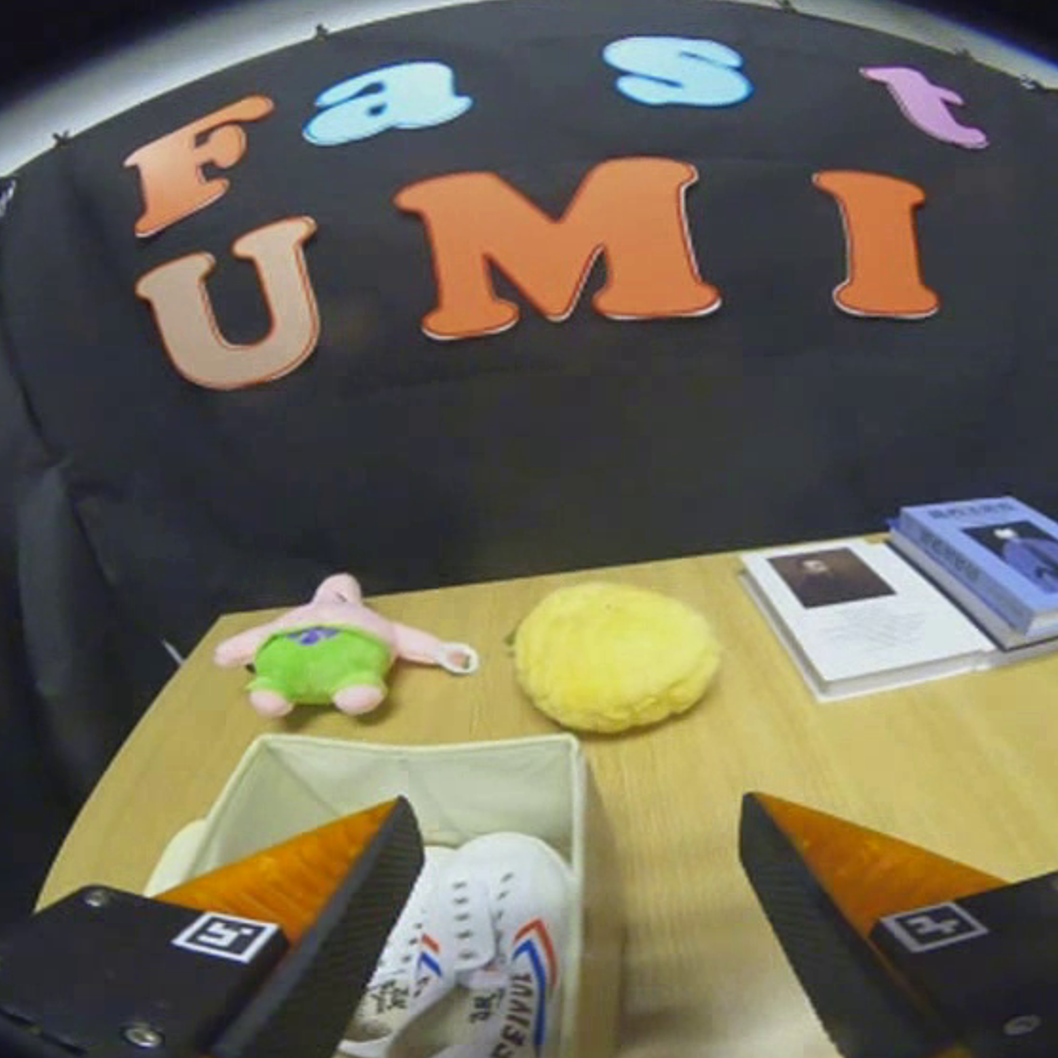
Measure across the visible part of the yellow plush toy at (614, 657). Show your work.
Actual size ~ 16.2 cm
Edge pixels: (515, 657), (718, 657)
Size in pixels = 718 - 515 = 203 px
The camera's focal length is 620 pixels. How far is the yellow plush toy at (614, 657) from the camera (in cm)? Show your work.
Depth = focal length * actual size / size in pixels = 620 * 16.2 / 203 = 49.5 cm
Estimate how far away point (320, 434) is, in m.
0.78
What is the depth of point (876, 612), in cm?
56.8
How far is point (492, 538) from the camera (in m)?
0.89
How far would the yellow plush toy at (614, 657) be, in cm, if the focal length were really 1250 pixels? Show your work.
Depth = focal length * actual size / size in pixels = 1250 * 16.2 / 203 = 99.8 cm
